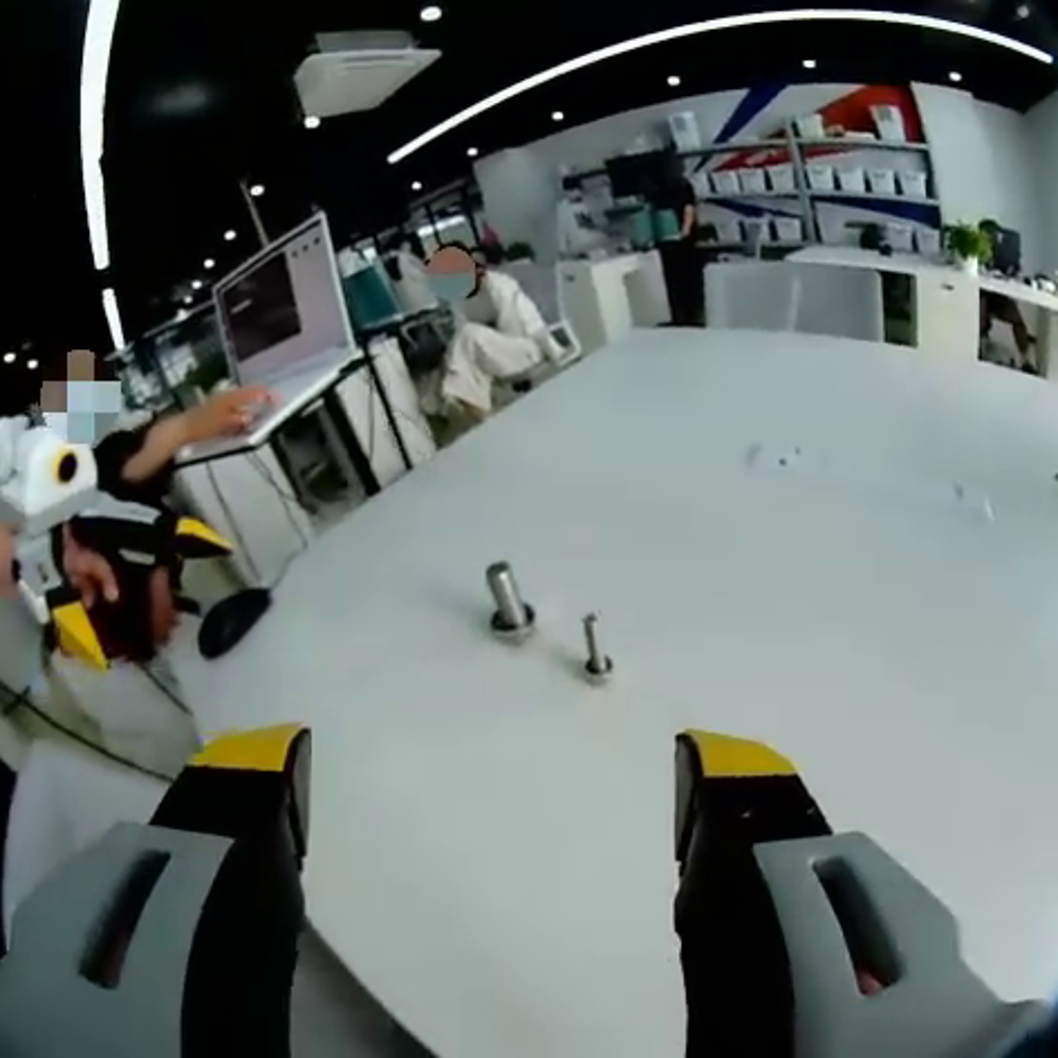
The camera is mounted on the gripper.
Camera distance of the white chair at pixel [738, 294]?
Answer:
I'd estimate 88.8 cm.
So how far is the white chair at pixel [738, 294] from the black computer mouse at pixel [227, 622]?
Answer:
The distance is about 118.7 cm.
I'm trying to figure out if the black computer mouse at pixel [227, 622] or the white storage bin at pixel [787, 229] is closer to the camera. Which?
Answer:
The black computer mouse is closer.
